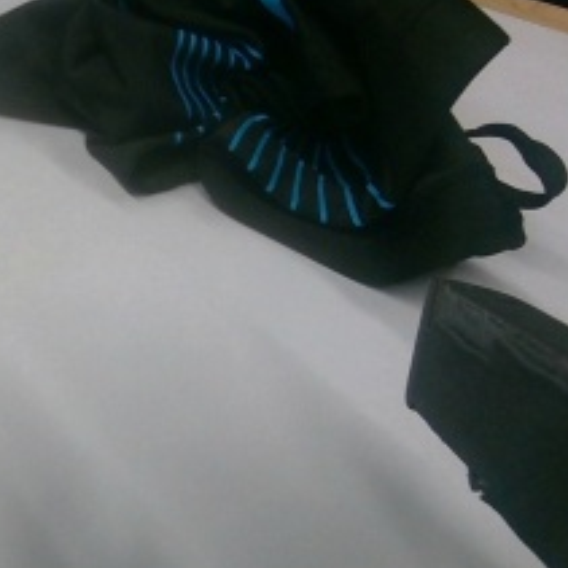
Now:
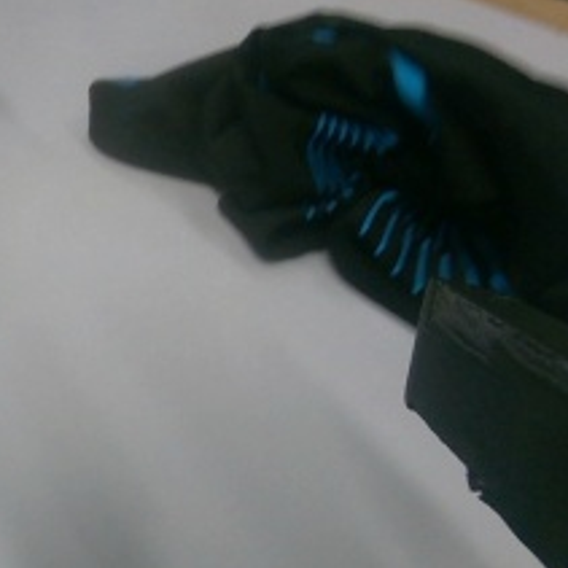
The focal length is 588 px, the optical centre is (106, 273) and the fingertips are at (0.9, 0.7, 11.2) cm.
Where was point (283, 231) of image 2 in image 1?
[153, 160]
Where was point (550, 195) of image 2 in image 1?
[406, 77]
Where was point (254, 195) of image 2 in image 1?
[119, 123]
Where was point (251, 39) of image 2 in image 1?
out of view
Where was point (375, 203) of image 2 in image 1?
[245, 121]
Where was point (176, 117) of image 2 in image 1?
[37, 52]
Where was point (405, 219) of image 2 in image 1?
[276, 134]
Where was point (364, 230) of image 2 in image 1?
[234, 144]
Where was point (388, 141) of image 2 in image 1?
[253, 52]
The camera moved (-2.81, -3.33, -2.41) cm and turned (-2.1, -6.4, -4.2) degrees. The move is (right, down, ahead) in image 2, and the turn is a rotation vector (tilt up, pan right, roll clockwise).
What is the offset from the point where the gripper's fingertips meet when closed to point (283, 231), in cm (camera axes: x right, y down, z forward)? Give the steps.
In image 1: (153, 160)
Lens distortion: small
Without the rotation = (153, 160) rotated by (2.1, 6.4, 4.2) degrees = (230, 142)
Shift in y = 142 - 231 = -89 px
Pixels from centre = 142 - 273 = -131 px
Depth = (focal length * move down - pixels from centre * move ahead) / shift = (588 * (-3.33) - (-131) * (-2.41)) / (-89) = (-1958.04 - 315.71) / (-89) = -2273.75 / (-89) = 25.5 cm
Right of the camera = (x - centre x) * depth / focal length = (283 - 106) * 25.5 / 588 = 7.7 cm
Down from the camera = (y - centre y) * depth / focal length = (231 - 273) * 25.5 / 588 = -1.8 cm
Offset = (right, down, depth) - fingertips = (7.7, -1.8, 25.5) - (0.9, 0.7, 11.2) = (6.8, -2.5, 14.3) cm
Between the fingers? no
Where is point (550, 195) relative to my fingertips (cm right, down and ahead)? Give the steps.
In image 1: (406, 77)
Lens distortion: small
Without the rotation = (406, 77) rotated by (2.1, 6.4, 4.2) degrees = (515, 65)
Shift in y = 65 - 195 = -130 px
Pixels from centre = 65 - 273 = -208 px
Depth = (focal length * move down - pixels from centre * move ahead) / shift = (588 * (-3.33) - (-208) * (-2.41)) / (-130) = (-1958.04 - 501.28) / (-130) = -2459.32 / (-130) = 18.9 cm
Right of the camera: about 14.4 cm
Down from the camera: about -2.6 cm
Offset = (right, down, depth) - fingertips = (14.4, -2.6, 18.9) - (0.9, 0.7, 11.2) = (13.5, -3.3, 7.7) cm
Between the fingers? no
